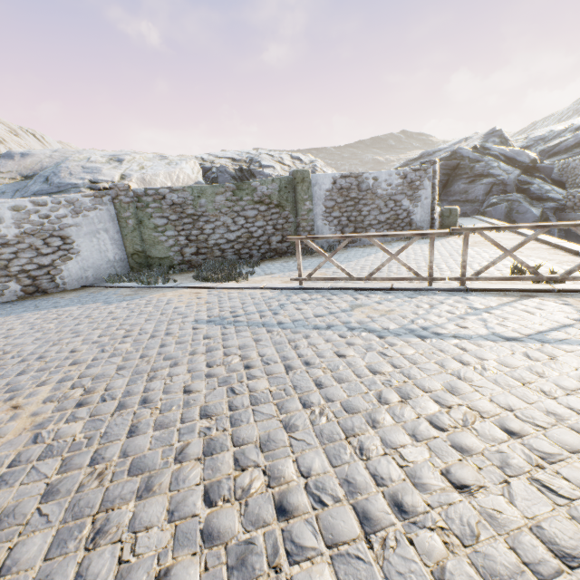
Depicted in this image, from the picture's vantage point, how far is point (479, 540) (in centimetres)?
174

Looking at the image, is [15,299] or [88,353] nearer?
[88,353]

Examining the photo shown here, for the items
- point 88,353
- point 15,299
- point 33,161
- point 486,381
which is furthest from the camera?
point 33,161

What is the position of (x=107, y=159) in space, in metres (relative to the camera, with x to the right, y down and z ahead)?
(-7.94, -5.69, 12.60)

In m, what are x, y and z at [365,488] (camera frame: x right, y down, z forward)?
(0.55, 1.45, 2.12)

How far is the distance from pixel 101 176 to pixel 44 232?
10.3 ft

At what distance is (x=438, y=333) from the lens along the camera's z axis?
4.28 metres

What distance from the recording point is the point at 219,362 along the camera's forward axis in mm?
4082

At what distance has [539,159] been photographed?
1975cm

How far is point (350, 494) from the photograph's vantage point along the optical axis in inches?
82.0

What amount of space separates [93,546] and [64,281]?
394 inches

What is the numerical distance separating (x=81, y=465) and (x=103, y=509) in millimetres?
633

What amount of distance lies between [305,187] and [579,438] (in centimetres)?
1029

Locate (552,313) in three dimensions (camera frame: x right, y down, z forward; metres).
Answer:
(4.11, 0.36, 4.54)

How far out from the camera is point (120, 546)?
1.90 m

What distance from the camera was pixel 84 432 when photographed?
297 cm

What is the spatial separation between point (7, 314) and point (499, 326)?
10927 millimetres

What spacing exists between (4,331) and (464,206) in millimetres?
23186

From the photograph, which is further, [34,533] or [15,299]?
[15,299]

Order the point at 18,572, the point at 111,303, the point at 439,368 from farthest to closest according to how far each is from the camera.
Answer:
the point at 111,303 > the point at 439,368 > the point at 18,572

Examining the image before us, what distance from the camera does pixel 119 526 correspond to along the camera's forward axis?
203 centimetres

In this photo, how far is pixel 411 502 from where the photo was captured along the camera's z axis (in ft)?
6.52

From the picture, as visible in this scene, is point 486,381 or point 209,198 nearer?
point 486,381
